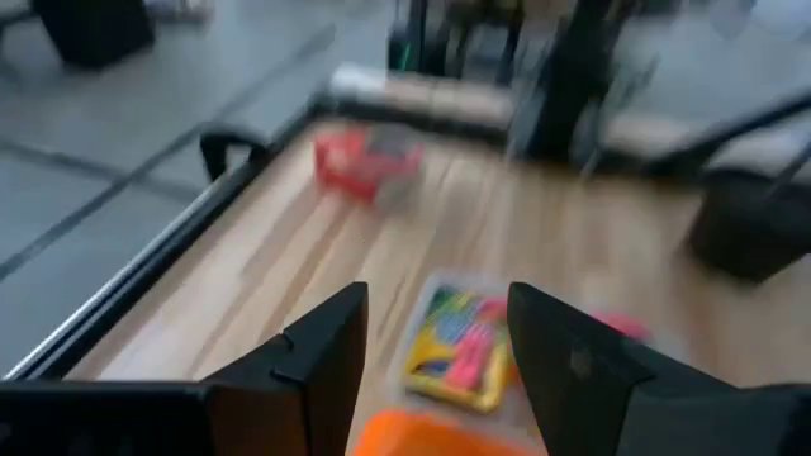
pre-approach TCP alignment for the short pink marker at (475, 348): Right by 49mm; down by 168mm
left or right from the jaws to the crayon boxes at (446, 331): Right
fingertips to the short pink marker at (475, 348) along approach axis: 211mm
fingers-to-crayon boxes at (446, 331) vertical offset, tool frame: Down by 160mm
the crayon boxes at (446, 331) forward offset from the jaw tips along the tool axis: 227mm
